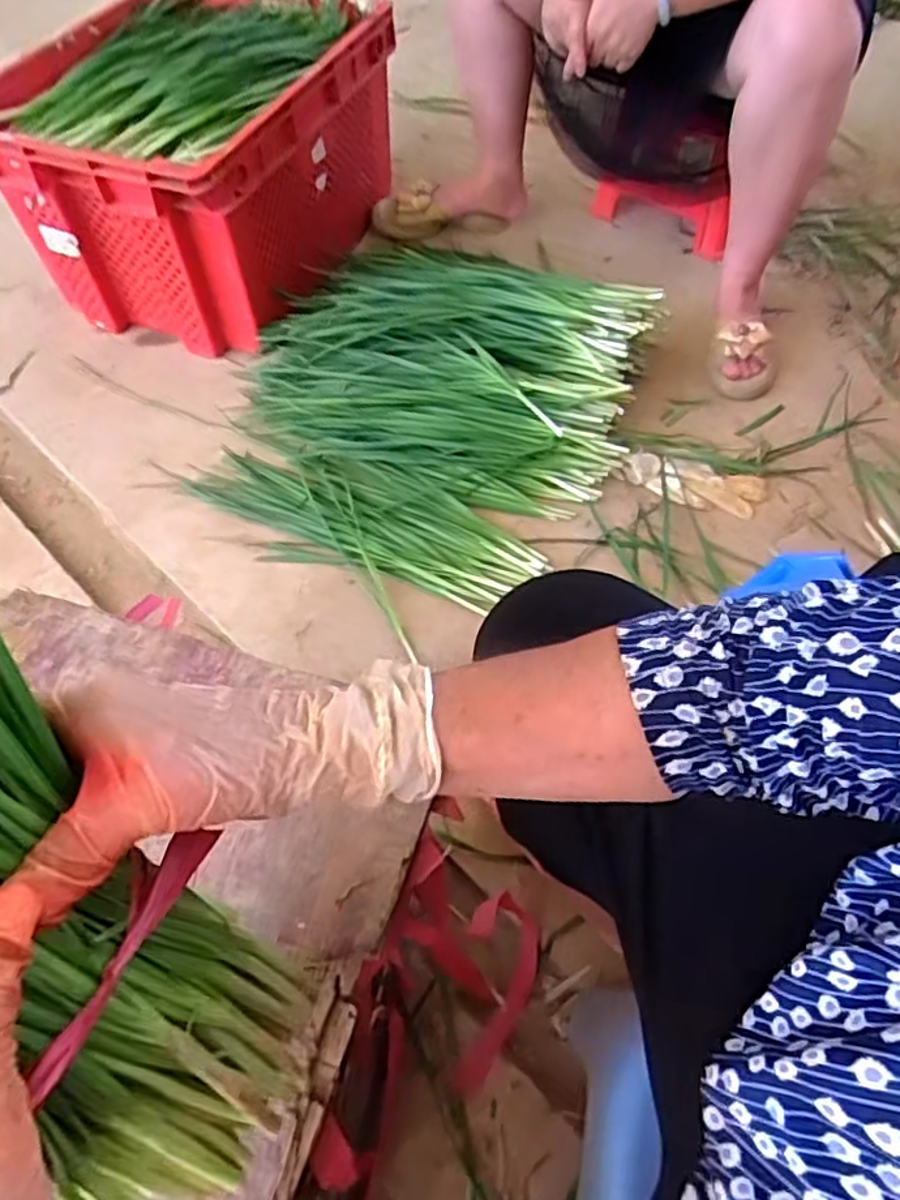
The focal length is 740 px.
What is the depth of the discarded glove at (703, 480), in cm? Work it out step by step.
Opposite edges: (622, 468), (764, 501)
Actual size ≈ 20.9 cm
Size in the image = √((764 - 622)² + (501 - 468)²) = 146 px
Depth = focal length × actual size / size in the image = 740 × 20.9 / 146 = 105.9 cm
